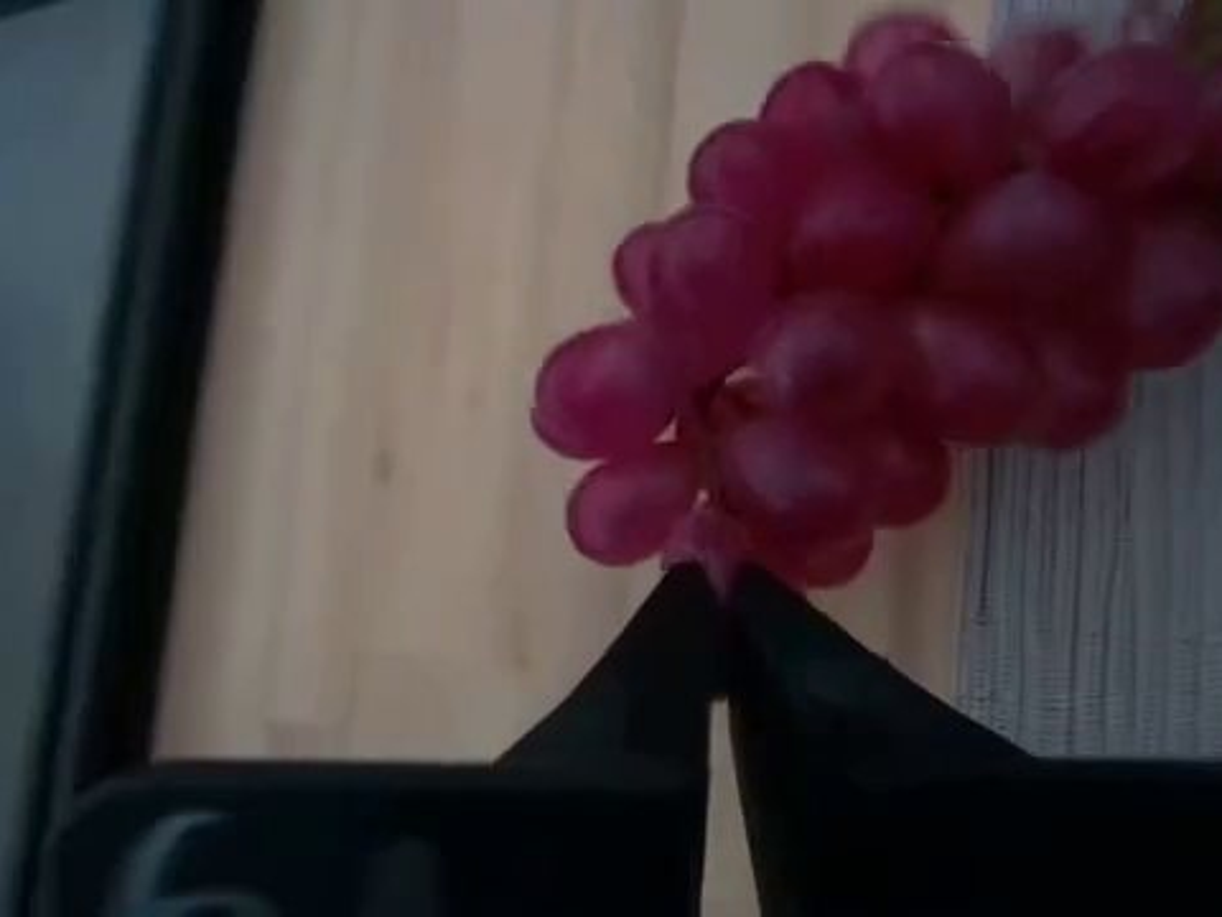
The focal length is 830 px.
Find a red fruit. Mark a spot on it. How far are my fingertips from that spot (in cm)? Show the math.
Where the fingertips would meet: at (727, 612), depth ≈ 11.0 cm
Red fruit: at (940, 103), depth ≈ 10.6 cm
Forward = object depth − fingertip depth = 10.6 − 11.0 = -0.4 cm
Right of the fingertips ≈ 2.8 cm
Down from the fingertips ≈ -6.6 cm
Straight-line distance = √(forward² + right² + down²) = √((-0.4)² + 2.8² + (-6.6)²) = 7.2 cm
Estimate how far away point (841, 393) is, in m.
0.105
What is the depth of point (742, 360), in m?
0.113
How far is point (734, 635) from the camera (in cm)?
8.9
